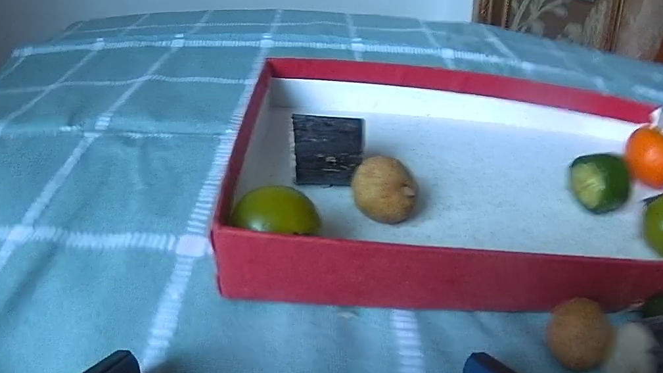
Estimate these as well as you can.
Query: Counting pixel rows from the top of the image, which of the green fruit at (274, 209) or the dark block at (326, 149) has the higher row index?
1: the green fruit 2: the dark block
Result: 1
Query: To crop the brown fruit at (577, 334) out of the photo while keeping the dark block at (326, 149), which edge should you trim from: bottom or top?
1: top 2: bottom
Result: 2
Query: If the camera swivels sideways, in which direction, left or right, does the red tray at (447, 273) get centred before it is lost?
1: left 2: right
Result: 2
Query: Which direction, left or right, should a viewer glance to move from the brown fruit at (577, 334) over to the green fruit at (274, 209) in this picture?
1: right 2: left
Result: 2
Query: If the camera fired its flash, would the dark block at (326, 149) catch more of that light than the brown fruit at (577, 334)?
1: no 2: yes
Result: 1
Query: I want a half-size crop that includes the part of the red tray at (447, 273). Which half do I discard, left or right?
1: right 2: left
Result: 2
